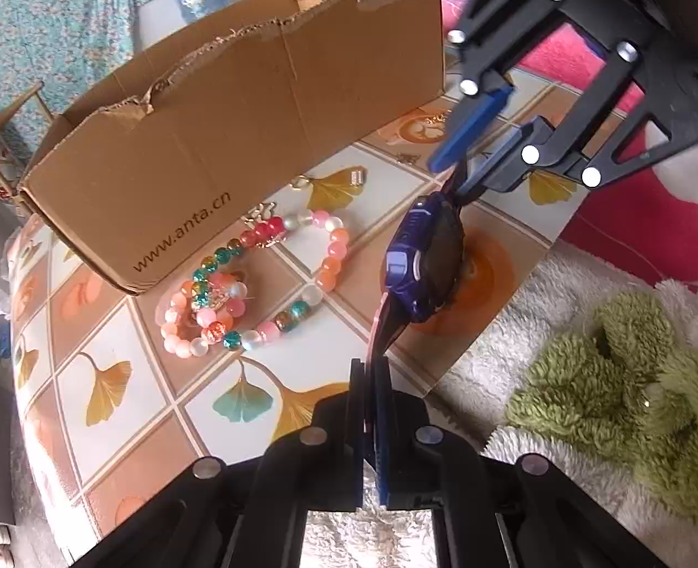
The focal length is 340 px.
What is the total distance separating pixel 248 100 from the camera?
6.80 inches

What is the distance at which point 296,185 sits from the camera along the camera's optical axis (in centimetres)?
21.9

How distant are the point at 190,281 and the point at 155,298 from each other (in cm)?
3.4

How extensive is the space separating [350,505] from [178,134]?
186 millimetres

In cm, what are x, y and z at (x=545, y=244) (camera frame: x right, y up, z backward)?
(10.3, 2.1, -15.5)

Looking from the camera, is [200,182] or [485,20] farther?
[200,182]

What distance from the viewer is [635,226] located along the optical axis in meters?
0.299

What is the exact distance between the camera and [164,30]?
3.966ft

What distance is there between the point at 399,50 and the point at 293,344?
0.214m

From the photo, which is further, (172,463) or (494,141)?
(494,141)

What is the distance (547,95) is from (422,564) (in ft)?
1.162

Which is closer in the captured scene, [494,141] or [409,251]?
[409,251]

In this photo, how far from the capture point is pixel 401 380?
135 mm

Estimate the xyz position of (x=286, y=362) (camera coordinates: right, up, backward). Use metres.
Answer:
(-0.029, -0.036, -0.151)

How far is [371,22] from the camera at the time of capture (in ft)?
0.576

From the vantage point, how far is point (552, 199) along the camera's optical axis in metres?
0.171

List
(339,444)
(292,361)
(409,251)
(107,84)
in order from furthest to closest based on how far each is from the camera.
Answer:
1. (107,84)
2. (292,361)
3. (409,251)
4. (339,444)

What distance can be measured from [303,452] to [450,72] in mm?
336

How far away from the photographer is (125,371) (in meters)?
0.166

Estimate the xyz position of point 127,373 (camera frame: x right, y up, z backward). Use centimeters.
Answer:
(-13.3, -5.2, -16.5)

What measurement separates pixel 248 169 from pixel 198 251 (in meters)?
0.063

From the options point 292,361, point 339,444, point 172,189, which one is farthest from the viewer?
point 172,189

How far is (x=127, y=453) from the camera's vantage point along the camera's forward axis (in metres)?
0.136
